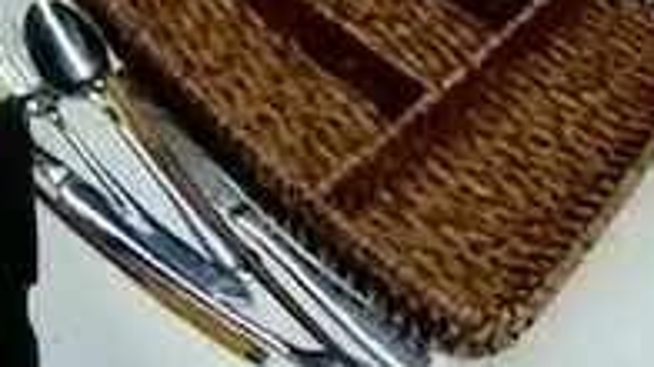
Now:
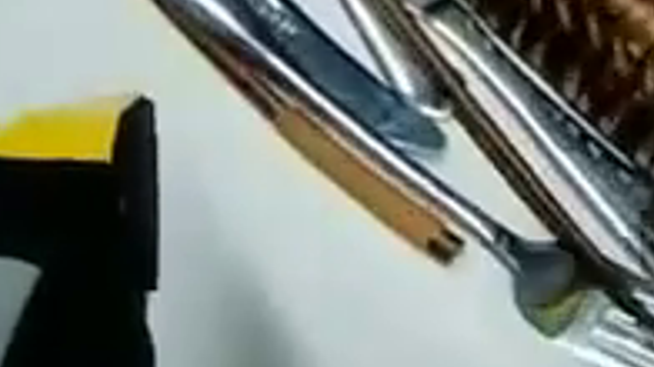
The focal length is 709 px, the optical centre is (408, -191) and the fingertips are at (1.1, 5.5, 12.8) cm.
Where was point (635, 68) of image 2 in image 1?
[348, 253]
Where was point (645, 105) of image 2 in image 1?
[363, 270]
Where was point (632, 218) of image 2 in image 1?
[372, 333]
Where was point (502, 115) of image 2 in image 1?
[284, 277]
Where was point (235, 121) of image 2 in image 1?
[118, 287]
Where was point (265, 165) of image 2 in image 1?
[139, 312]
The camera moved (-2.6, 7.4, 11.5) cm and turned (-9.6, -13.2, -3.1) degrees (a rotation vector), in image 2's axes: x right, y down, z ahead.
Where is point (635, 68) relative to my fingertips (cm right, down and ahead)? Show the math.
Same point in image 1: (348, 253)
Lens distortion: too large to triangulate
Depth ≈ 15.4 cm
Right of the camera ≈ 5.4 cm
Down from the camera ≈ 6.2 cm
From the fingertips = (right, down, depth) - fingertips = (5.4, 6.2, 15.4) - (1.1, 5.5, 12.8) = (4.3, 0.7, 2.6) cm
Between the fingers? no
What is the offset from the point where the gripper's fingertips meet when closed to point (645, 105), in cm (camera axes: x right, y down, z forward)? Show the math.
Same point in image 1: (363, 270)
Lens distortion: too large to triangulate
Depth ≈ 15.5 cm
Right of the camera ≈ 5.8 cm
Down from the camera ≈ 7.2 cm
From the fingertips = (right, down, depth) - fingertips = (5.8, 7.2, 15.5) - (1.1, 5.5, 12.8) = (4.7, 1.7, 2.7) cm
Between the fingers? no
